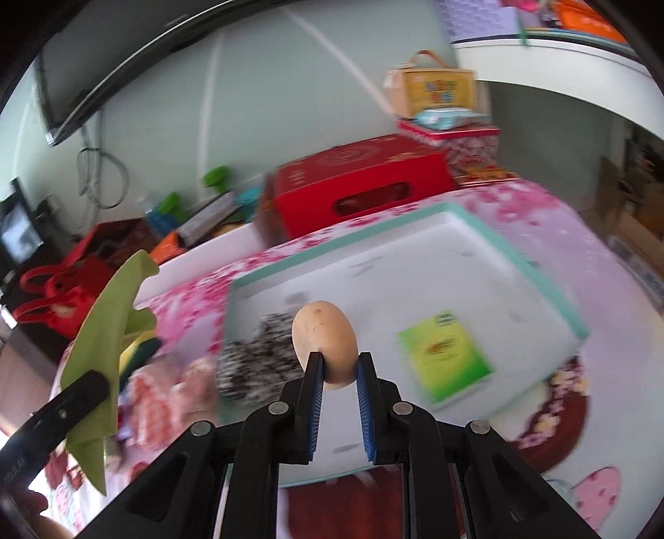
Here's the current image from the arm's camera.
- From this vantage point, how far off is the surface at (313, 353)?
A) 11.5 cm
B) 17.8 cm
C) 42.2 cm
D) 27.4 cm
- A
- Looking at this photo, what's the depth of the surface at (173, 316)?
A) 18.4 cm
B) 33.3 cm
- B
- What's the camera depth reading for the surface at (272, 163)?
A) 92.7 cm
B) 142.9 cm
C) 60.1 cm
D) 220.2 cm
- C
- What depth does the camera see the surface at (312, 142) at?
A) 30.4 cm
B) 58.2 cm
- B
- Determine the distance from the surface at (312, 142) to the surface at (388, 308).
A) 80.7 cm
B) 37.0 cm
C) 54.7 cm
- C
- Where along the depth axis is the surface at (155, 434), counting from the camera?
A) 31.6 cm
B) 9.8 cm
C) 56.6 cm
D) 17.6 cm
- D
- The surface at (390, 268) is how far from the camera?
A) 121.1 cm
B) 44.9 cm
C) 73.7 cm
D) 27.3 cm
- D
